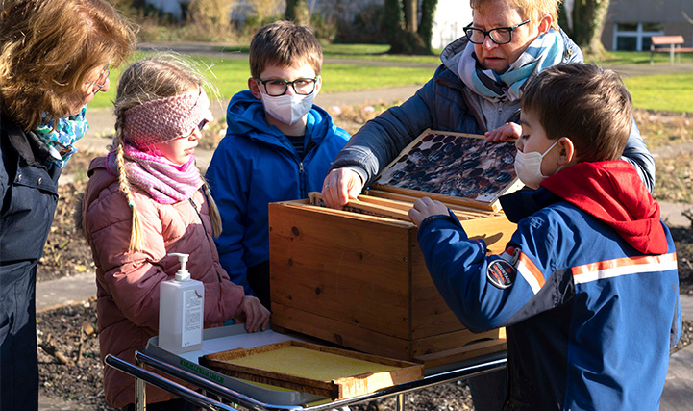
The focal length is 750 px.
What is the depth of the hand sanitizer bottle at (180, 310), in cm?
222.7
